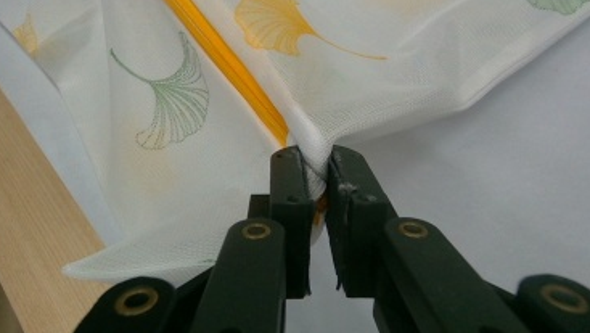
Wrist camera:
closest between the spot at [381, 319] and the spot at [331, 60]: The spot at [381, 319].
